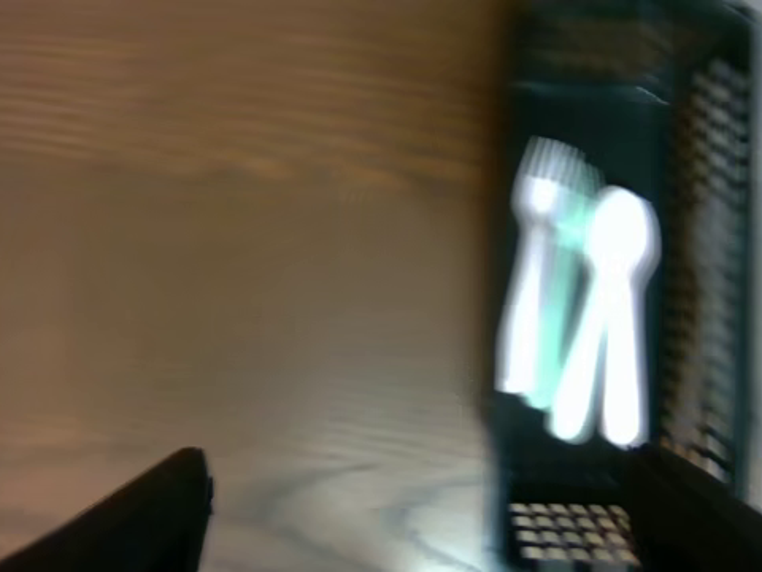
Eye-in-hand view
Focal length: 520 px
Which way should the end effector shift to line up with the black basket near (632,80), left or right? Answer in a sentence.
Relative to my fingers, the black basket near (632,80) is on my right.
how far forward must the claw go to be level with the black basket near (632,80)
Measure in inches. Answer in a sentence.
The forward distance from the fingertips along the approach axis to the black basket near (632,80) is 11.1 inches.
Would the jaws have to travel up or down in the wrist-cam image to be aimed directly at the black basket near (632,80)? Answer in a sentence.
In my own camera frame, to point at the black basket near (632,80) I have to go up.
